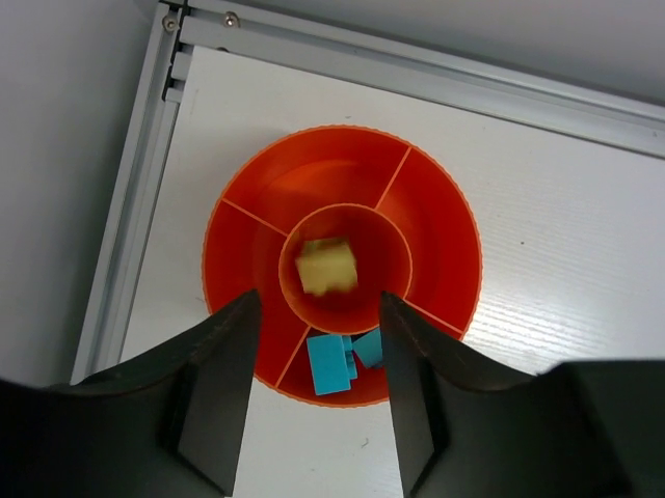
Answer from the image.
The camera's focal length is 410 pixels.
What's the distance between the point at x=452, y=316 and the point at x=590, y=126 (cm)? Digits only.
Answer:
20.9
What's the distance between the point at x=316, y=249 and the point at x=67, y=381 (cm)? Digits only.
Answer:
30.3
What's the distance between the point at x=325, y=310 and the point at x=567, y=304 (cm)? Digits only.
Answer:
20.9
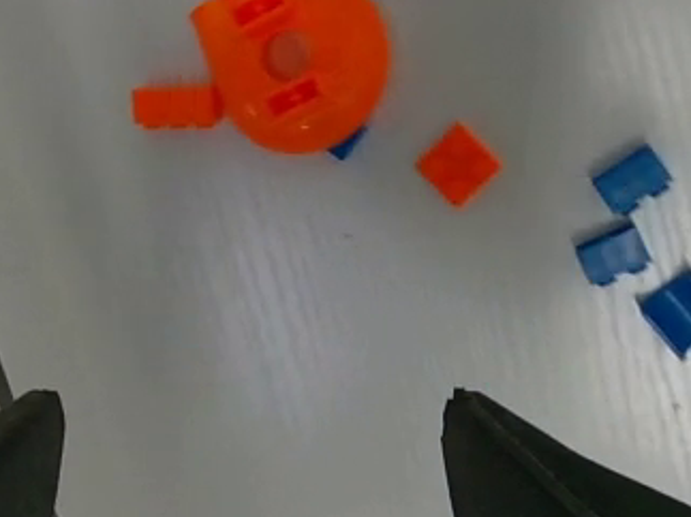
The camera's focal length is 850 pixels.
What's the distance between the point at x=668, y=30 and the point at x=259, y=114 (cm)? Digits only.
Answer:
10.0
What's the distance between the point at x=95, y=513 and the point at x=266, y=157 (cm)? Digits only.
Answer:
13.7
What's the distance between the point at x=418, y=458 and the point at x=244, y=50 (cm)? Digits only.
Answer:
12.5
